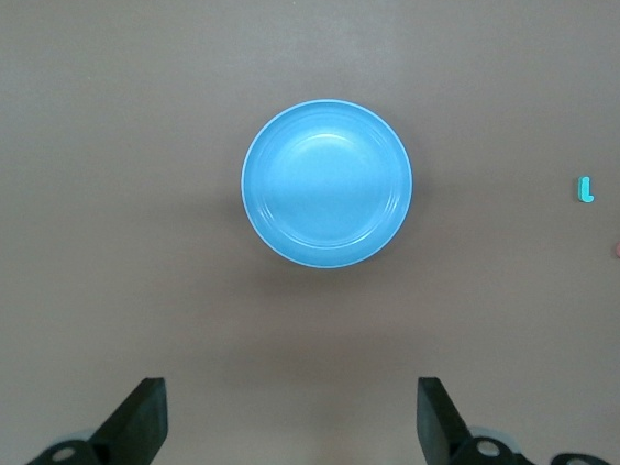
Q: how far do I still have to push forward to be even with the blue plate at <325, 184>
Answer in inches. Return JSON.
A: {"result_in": 13.9}
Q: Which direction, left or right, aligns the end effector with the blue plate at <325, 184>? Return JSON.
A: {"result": "right"}
